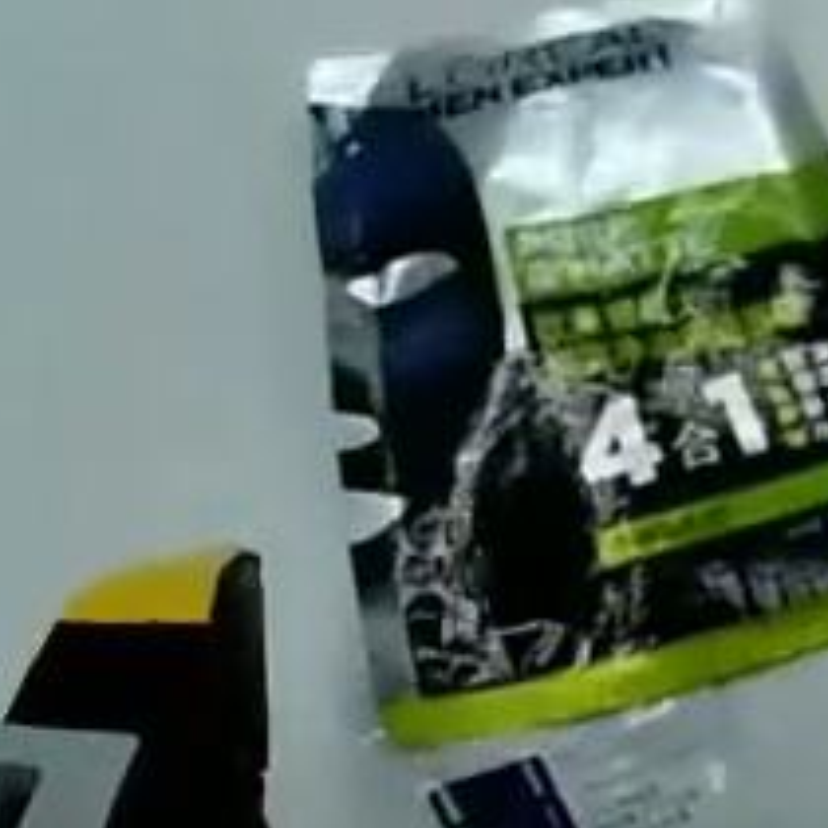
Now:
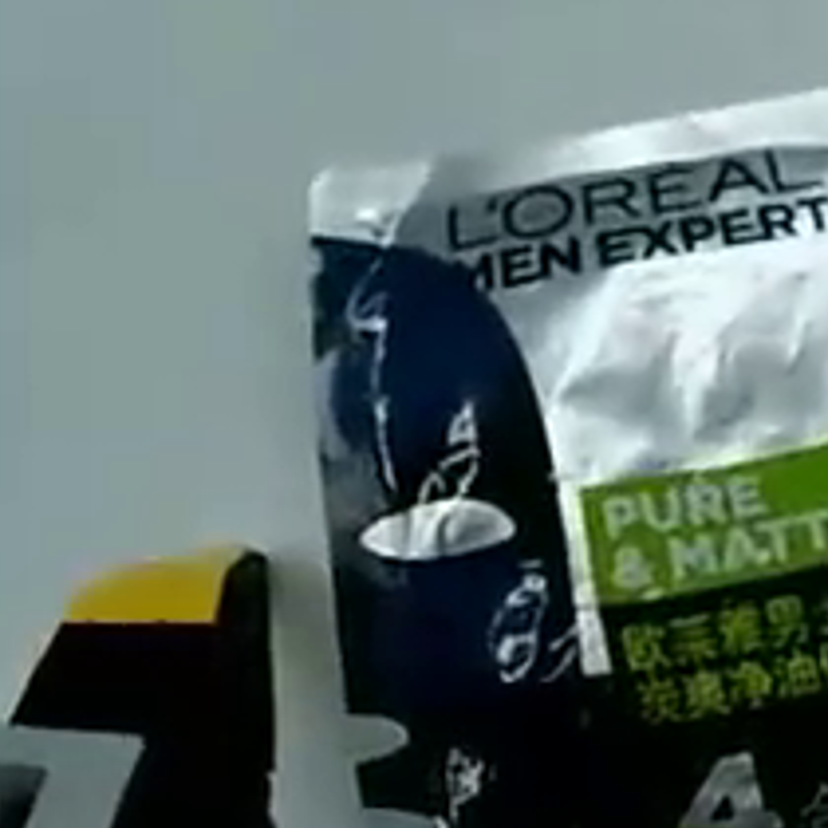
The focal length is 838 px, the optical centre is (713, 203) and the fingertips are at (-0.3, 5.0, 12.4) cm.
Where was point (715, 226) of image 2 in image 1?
[593, 68]
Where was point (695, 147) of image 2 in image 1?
[579, 25]
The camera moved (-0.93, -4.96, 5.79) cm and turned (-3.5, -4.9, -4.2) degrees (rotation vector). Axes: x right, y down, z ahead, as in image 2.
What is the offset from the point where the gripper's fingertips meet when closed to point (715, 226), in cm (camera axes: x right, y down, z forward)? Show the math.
In image 1: (593, 68)
Lens distortion: small
Corrected for the turn = (593, 68) rotated by (3.5, 4.9, 4.2) degrees = (676, 10)
Parallax in y = 10 - 226 = -216 px
Pixels from centre = 10 - 203 = -193 px
Depth = (focal length * move down - pixels from centre * move ahead) / parallax = (838 * (-4.96) - (-193) * 5.79) / (-216) = (-4156.48 - (-1117.47)) / (-216) = -3039.01 / (-216) = 14.1 cm
Right of the camera = (x - centre x) * depth / focal length = (715 - 713) * 14.1 / 838 = 0.0 cm
Down from the camera = (y - centre y) * depth / focal length = (226 - 203) * 14.1 / 838 = 0.4 cm
Offset = (right, down, depth) - fingertips = (0.0, 0.4, 14.1) - (-0.3, 5.0, 12.4) = (0.3, -4.6, 1.7) cm
Between the fingers? no
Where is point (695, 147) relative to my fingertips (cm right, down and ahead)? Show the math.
In image 1: (579, 25)
Lens distortion: small
Corrected for the turn = (579, 25) rotated by (3.5, 4.9, 4.2) degrees = (665, -34)
Parallax in y = -34 - 147 = -181 px
Pixels from centre = -34 - 203 = -237 px
Depth = (focal length * move down - pixels from centre * move ahead) / parallax = (838 * (-4.96) - (-237) * 5.79) / (-181) = (-4156.48 - (-1372.23)) / (-181) = -2784.25 / (-181) = 15.4 cm
Right of the camera = (x - centre x) * depth / focal length = (695 - 713) * 15.4 / 838 = -0.3 cm
Down from the camera = (y - centre y) * depth / focal length = (147 - 203) * 15.4 / 838 = -1.0 cm
Offset = (right, down, depth) - fingertips = (-0.3, -1.0, 15.4) - (-0.3, 5.0, 12.4) = (0.0, -6.0, 3.0) cm
Between the fingers? no
